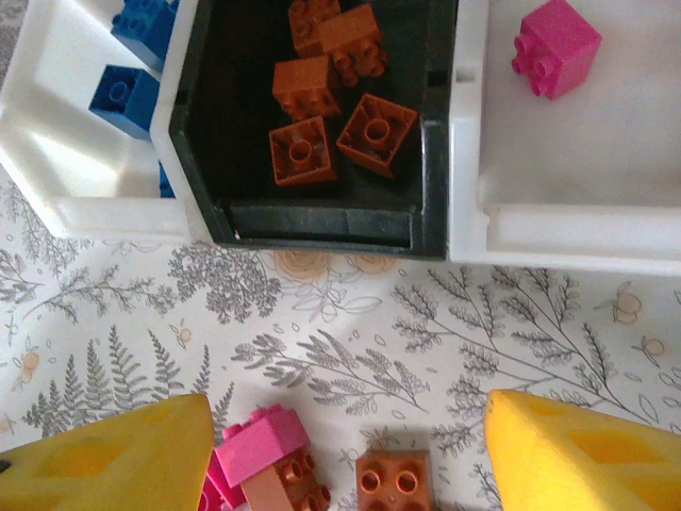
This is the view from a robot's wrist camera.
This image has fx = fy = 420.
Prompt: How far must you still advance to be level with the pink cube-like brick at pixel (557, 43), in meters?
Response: 0.14 meters from the fingertips.

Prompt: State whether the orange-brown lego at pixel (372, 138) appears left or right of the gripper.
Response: Right for the orange-brown lego at pixel (372, 138).

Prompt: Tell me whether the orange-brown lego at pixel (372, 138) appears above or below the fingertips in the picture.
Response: In the picture, the orange-brown lego at pixel (372, 138) is above the fingertips.

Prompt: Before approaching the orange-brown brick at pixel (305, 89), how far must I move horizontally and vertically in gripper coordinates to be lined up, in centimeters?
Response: The in-plane displacement from the gripper axis to the orange-brown brick at pixel (305, 89) amounts to 2 centimeters to the left and 6 centimeters up.

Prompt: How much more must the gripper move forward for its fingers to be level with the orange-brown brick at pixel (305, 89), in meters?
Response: Approximately 0.17 meters.

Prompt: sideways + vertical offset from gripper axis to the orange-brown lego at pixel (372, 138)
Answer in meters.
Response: In gripper coordinates, pointing the fingers straight at the orange-brown lego at pixel (372, 138) calls for a shift of 0.02 meters to the right and 0.03 meters up.

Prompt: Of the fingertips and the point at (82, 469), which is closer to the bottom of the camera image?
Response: The point at (82, 469) is closer to the bottom edge than the fingertips.

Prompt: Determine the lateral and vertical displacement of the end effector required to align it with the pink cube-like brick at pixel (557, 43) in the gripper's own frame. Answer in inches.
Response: Shift 4 inches to the right and 3 inches up.

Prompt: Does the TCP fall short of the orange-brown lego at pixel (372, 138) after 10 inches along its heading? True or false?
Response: false

